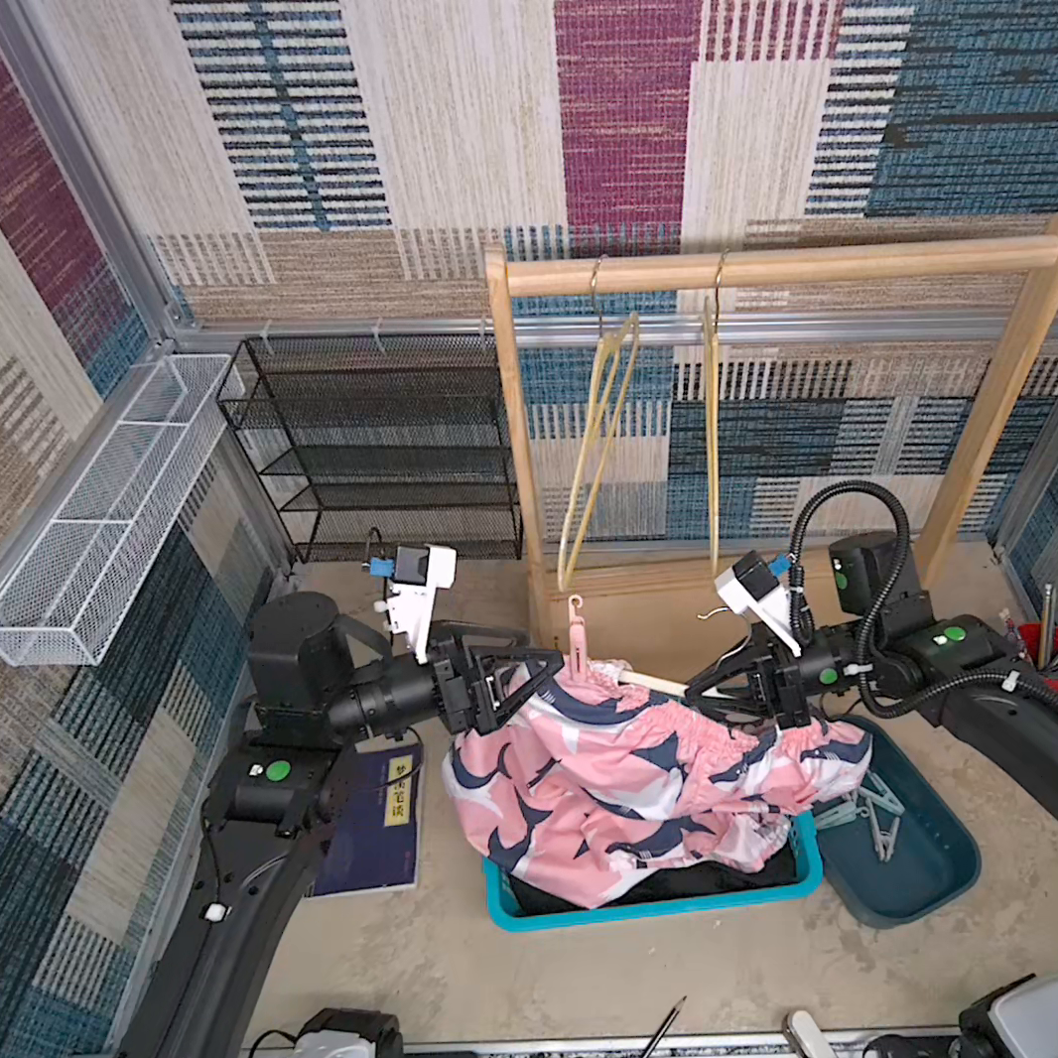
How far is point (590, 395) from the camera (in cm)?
70.7
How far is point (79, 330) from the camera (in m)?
0.810
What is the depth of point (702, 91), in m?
0.765
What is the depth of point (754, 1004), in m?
0.805
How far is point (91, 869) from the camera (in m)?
0.814
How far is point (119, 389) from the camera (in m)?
0.863
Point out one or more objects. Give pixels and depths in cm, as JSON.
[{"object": "white clothespin", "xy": [885, 841], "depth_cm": 89.8}, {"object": "black wire shelf rack", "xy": [369, 448], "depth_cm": 111.6}, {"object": "small white block", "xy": [806, 1042], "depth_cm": 75.3}, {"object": "thin metal rod", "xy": [666, 1026], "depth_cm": 78.9}]
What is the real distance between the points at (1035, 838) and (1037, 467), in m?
0.549
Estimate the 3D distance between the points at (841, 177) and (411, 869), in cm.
92.7
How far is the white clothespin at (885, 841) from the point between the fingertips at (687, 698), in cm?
37.8
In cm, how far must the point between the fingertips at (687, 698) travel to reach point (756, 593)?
12.3
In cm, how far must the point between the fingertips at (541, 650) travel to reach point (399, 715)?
13.1
